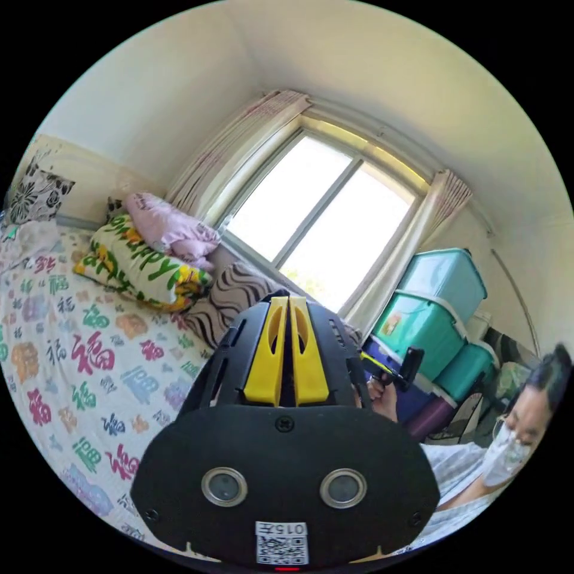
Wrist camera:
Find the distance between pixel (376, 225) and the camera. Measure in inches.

60.2 in

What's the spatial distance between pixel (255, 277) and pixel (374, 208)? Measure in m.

1.427 m

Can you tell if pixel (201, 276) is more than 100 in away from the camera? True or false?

false

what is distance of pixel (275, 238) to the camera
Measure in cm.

171.9 cm

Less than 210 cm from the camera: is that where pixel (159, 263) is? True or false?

true

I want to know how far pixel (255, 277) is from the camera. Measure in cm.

128.2 cm

